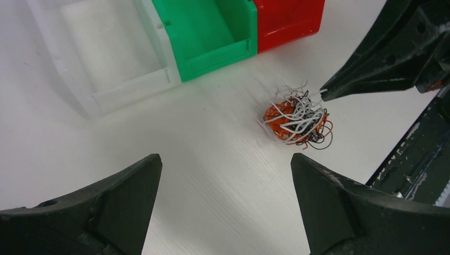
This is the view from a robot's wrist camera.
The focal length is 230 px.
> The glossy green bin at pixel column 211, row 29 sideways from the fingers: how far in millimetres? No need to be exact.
23 mm to the left.
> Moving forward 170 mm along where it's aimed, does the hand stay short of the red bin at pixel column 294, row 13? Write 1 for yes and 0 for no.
1
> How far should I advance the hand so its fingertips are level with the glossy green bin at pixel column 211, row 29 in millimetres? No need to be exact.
269 mm.
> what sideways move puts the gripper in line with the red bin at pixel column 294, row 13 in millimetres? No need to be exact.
116 mm to the right.
